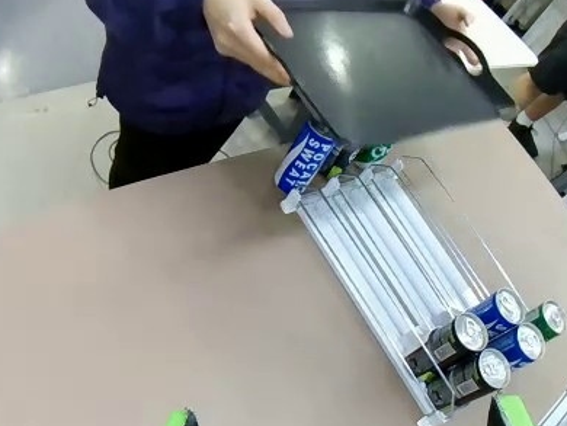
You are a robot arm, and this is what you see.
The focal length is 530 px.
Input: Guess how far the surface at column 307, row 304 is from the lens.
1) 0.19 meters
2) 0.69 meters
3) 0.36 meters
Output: 2
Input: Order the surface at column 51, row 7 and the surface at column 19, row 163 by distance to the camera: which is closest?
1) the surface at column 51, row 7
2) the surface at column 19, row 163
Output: 2
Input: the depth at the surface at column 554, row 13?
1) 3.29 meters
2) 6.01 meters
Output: 1
